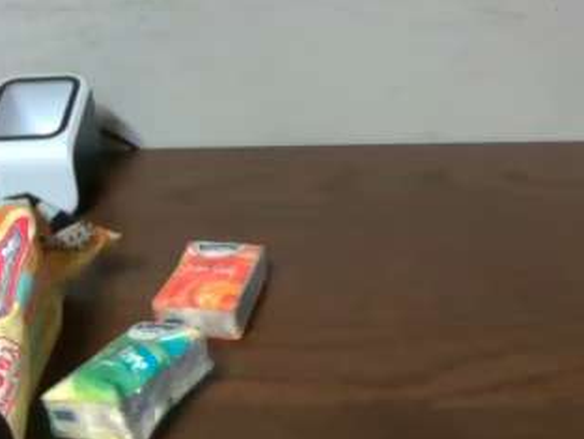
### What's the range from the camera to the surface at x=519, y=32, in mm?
approximately 563 millimetres

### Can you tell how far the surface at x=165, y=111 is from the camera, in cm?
approximately 61.3 centimetres

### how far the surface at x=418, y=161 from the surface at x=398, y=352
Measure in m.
approximately 0.272 metres

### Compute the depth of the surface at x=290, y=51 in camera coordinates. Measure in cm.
approximately 57.9 centimetres

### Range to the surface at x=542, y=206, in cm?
approximately 49.4 centimetres

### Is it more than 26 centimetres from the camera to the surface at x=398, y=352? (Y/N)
Y

